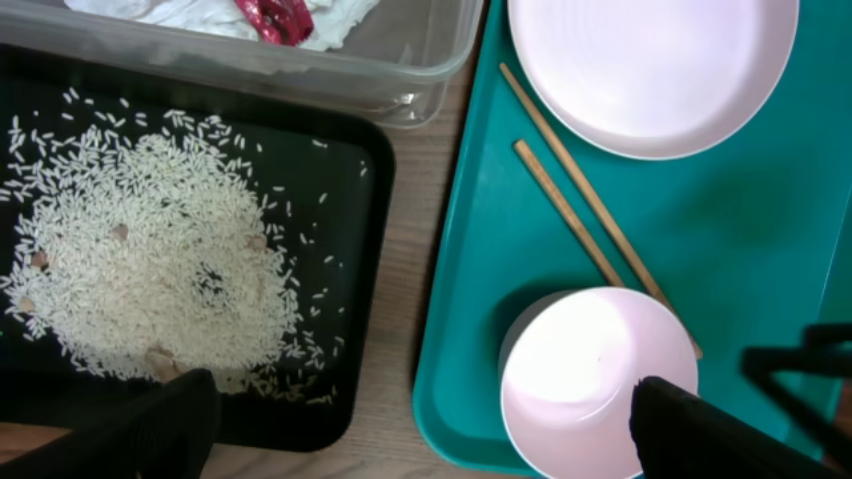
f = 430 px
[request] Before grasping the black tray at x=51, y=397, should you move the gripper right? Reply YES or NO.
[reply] NO.
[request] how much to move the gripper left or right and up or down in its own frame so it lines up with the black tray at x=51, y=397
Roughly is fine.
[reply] Left by 22 cm, down by 12 cm.
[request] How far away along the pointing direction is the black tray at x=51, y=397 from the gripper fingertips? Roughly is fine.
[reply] 11 cm.
